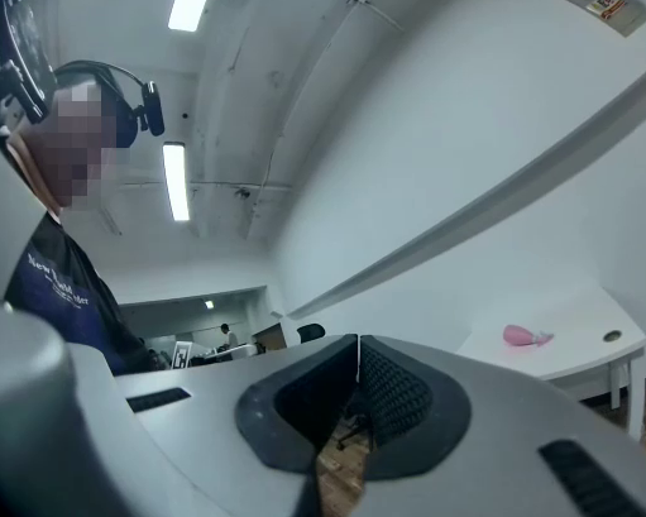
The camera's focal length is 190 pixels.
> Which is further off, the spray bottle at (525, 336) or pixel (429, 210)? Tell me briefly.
Pixel (429, 210), by depth.
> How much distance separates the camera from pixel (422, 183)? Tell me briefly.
Roughly 1.02 meters.
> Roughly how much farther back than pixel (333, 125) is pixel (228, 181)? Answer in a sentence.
It's 0.82 meters farther away.
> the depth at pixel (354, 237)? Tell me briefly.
1.62 meters from the camera.
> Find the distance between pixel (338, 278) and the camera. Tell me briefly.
1.90 meters, roughly.
